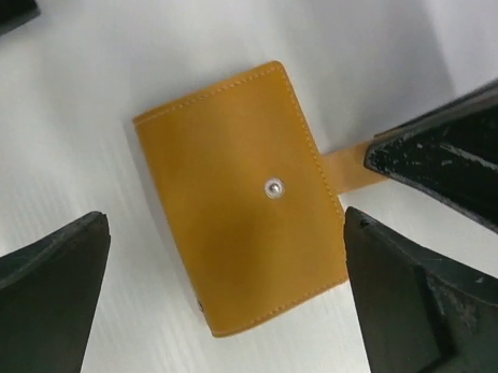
Question: How far in front of the tool tip does the orange-tan card holder at (238, 204) sit along the approach axis, ignoring sideways offset in cm? A rough figure will do.
Answer: 3

